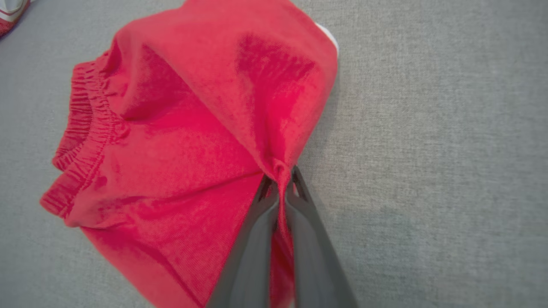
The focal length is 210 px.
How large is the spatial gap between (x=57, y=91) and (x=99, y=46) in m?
0.063

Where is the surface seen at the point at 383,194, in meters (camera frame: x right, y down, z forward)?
(0.058, 0.022, 0.110)

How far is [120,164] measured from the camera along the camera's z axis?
147mm

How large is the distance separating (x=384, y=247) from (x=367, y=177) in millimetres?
36

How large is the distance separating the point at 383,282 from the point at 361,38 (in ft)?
0.464

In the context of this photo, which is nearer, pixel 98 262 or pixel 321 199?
pixel 321 199

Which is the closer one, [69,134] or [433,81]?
[433,81]

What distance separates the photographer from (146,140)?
0.149m

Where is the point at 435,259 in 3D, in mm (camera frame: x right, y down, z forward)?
(78, 52, 98)

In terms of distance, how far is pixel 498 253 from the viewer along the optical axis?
0.305 ft

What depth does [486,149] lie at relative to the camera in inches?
4.08

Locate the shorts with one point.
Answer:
(179, 136)

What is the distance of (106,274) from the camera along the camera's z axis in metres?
0.142

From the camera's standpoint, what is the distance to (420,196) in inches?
4.17

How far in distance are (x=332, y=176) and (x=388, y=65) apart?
7.6 centimetres

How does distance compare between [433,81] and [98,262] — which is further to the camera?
[98,262]

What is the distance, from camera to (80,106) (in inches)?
6.44

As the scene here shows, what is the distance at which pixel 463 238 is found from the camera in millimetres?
98
